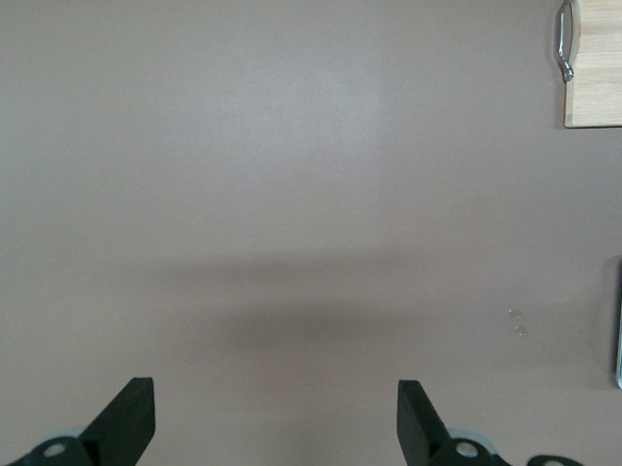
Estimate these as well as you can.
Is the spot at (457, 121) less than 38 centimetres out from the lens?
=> no
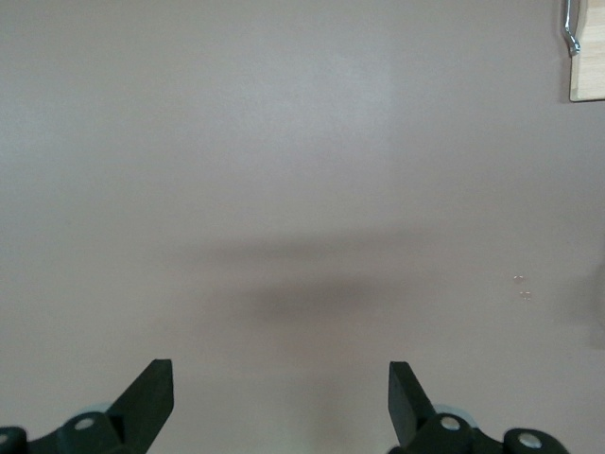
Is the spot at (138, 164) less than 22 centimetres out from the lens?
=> no
